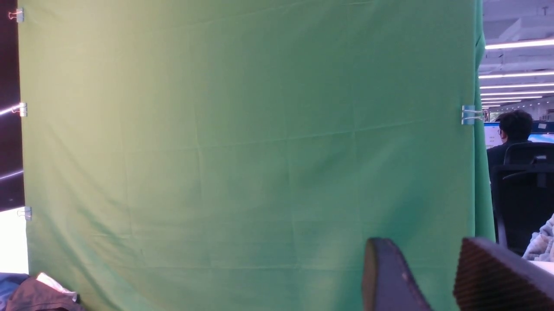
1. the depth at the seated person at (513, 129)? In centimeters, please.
228.8 cm.
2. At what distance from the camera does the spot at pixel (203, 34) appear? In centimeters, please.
78.8 cm.
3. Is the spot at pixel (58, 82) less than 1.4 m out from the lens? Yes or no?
Yes.
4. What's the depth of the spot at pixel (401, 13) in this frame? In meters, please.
0.668 m.
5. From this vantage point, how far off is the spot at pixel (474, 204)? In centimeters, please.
68.0 cm.
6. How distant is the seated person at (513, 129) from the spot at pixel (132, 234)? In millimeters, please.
2208 mm.
